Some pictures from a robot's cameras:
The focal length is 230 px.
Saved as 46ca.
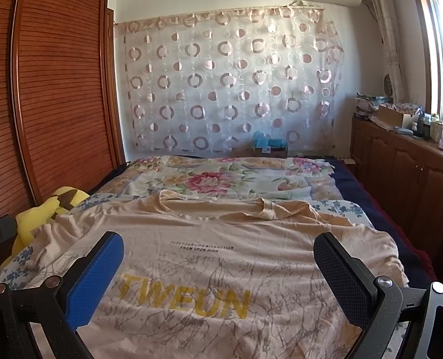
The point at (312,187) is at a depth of 1.1 metres.
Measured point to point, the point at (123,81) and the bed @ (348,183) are 2.2 metres apart.
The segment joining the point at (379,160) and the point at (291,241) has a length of 1.7 metres.
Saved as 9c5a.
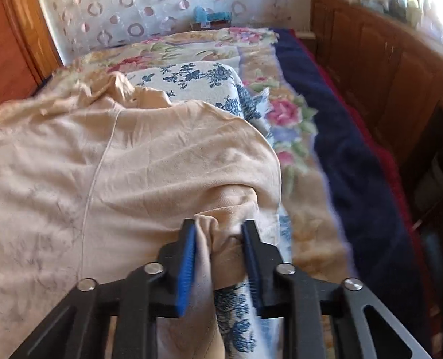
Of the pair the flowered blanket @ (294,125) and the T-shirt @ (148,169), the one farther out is the flowered blanket.
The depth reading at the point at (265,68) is 0.7 metres.
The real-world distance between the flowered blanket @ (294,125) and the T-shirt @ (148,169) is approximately 0.5 metres.
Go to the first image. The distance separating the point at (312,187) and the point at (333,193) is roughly 0.1 metres.
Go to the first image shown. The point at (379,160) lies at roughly 1.5 metres from the camera.
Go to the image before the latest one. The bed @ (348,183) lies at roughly 1.1 metres from the camera.
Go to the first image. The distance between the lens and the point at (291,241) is 0.3 metres.
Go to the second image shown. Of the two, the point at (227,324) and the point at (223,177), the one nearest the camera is the point at (227,324).
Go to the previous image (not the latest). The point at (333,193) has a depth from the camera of 1.0 metres.
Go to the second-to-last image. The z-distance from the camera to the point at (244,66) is 1.9 metres.
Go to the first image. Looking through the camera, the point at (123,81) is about 2.1 metres away.
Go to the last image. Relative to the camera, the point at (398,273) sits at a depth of 0.3 metres.
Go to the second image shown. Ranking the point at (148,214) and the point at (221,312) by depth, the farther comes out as the point at (148,214).
